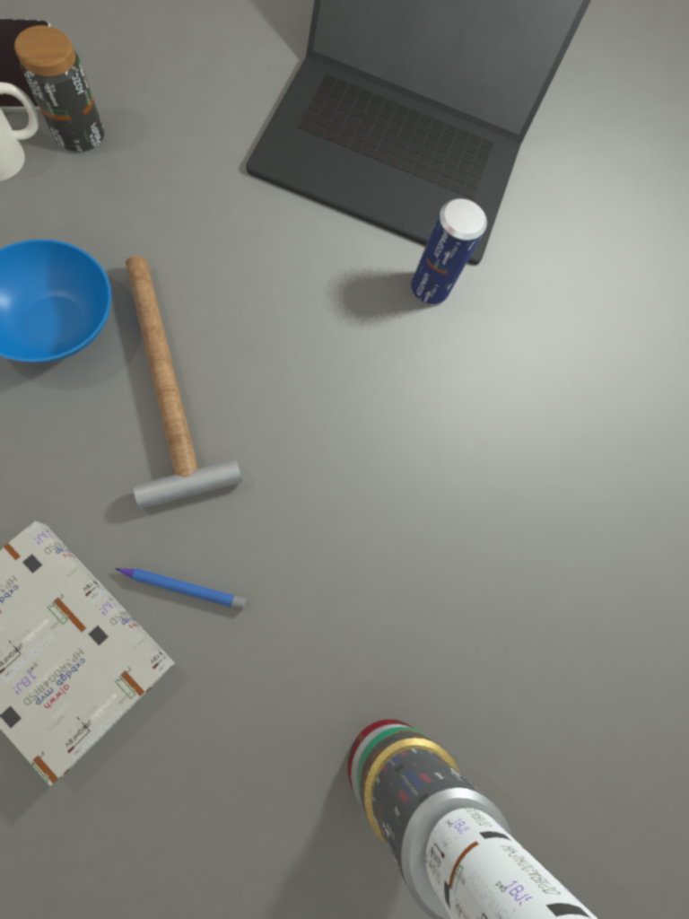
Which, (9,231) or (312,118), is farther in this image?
(312,118)

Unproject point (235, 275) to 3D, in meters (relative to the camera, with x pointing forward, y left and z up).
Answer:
(0.660, 0.138, 0.232)

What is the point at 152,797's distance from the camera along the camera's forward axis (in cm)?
49.5

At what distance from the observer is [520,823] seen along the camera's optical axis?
53.0 cm

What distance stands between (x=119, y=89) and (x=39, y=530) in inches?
24.10

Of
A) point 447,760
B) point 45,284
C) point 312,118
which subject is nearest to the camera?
point 447,760

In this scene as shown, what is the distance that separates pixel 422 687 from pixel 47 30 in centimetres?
83.3

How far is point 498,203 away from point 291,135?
303 mm

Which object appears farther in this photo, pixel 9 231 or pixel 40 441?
pixel 9 231

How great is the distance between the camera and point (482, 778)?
536 millimetres

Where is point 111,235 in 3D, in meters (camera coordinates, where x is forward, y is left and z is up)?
(0.653, 0.292, 0.280)

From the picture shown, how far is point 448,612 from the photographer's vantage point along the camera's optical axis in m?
0.579

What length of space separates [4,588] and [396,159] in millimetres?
712

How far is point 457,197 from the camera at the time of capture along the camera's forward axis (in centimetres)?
72.6

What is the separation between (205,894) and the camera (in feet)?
1.573

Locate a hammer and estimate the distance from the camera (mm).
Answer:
(170,406), 576 mm

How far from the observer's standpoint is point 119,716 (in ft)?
1.593

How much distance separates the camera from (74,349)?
556mm

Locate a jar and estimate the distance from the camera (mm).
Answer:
(59, 87), 593 mm
